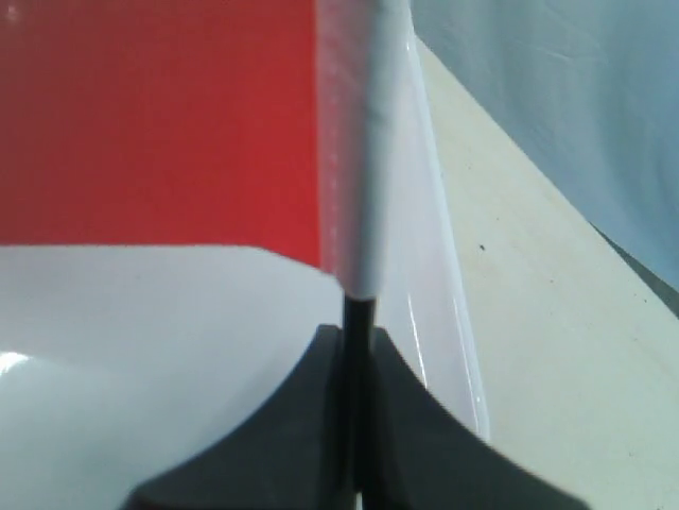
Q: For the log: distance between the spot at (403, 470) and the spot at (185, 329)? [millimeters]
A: Approximately 98 mm
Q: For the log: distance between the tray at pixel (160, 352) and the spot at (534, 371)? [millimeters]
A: Approximately 153 mm
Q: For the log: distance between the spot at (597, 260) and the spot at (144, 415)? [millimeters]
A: Approximately 233 mm
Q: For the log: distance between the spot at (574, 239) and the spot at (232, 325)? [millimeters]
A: Approximately 192 mm
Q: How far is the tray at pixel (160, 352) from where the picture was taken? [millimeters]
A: Approximately 141 mm
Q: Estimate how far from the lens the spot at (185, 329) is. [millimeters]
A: Approximately 147 mm
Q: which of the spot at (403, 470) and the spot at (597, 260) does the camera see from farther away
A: The spot at (597, 260)
